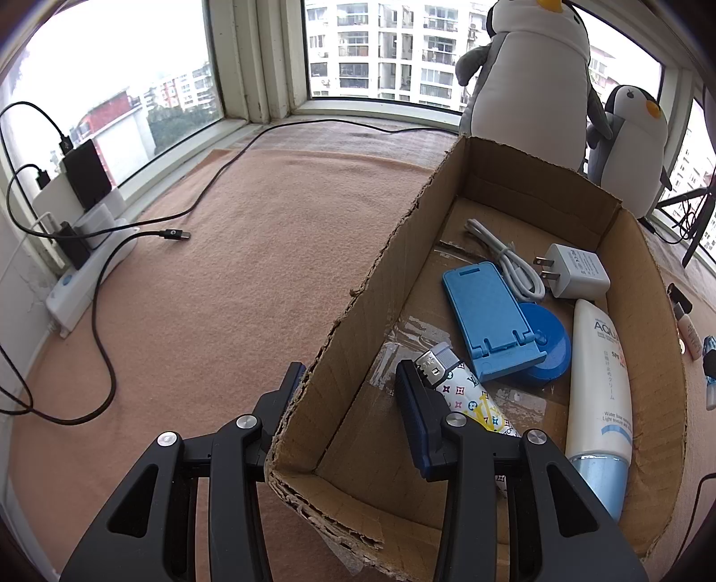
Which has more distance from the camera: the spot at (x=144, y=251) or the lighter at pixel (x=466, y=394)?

the spot at (x=144, y=251)

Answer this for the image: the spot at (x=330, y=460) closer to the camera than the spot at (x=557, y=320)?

yep

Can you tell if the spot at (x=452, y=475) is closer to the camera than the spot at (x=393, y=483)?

yep

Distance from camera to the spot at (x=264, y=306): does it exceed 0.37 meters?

nope

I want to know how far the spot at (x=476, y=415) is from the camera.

0.103 meters

